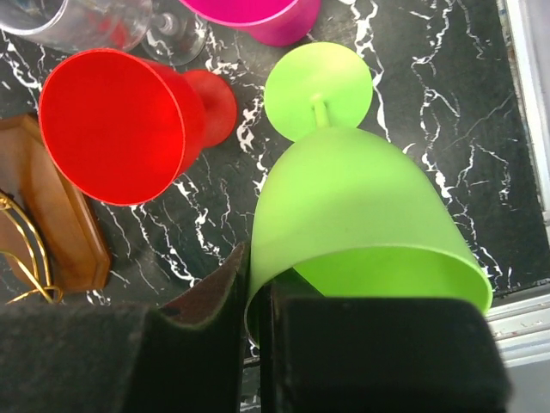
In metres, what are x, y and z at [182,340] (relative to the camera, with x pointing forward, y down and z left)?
(0.045, 0.017, 0.012)

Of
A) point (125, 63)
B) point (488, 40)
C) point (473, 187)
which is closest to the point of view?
point (125, 63)

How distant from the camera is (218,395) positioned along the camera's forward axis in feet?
0.227

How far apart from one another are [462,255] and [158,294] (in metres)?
0.395

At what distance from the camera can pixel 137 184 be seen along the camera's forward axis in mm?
218

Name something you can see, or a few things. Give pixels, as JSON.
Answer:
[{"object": "red glass", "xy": [117, 126]}, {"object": "green wine glass", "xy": [361, 215]}]

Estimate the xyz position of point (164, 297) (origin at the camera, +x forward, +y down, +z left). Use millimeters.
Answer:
(425, 110, 140)

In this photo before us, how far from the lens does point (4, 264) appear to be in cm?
43.5

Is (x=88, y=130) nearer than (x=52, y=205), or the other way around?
(x=88, y=130)

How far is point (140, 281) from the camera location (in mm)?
420

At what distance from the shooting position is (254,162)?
0.350 m

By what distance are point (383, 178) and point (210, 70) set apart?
264 mm

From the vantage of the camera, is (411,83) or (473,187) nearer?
(411,83)

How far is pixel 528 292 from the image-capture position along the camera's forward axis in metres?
0.367

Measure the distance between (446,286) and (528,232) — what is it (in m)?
0.288

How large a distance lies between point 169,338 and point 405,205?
0.082 meters

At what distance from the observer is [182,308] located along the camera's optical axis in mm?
77

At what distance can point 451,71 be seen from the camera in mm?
300
